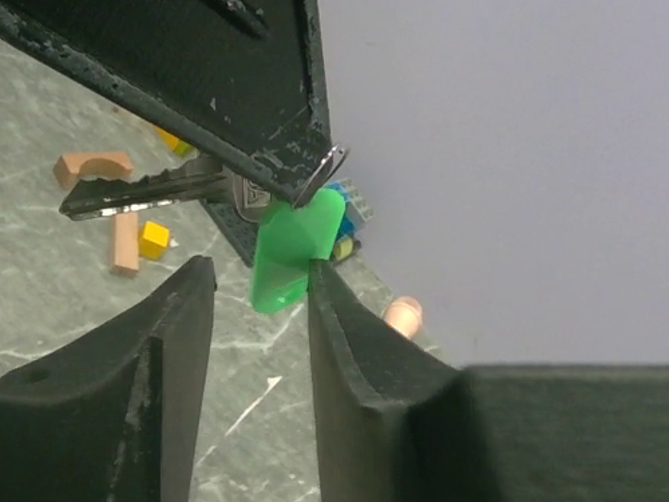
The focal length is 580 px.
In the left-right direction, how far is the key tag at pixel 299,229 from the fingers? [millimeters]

10 mm right.

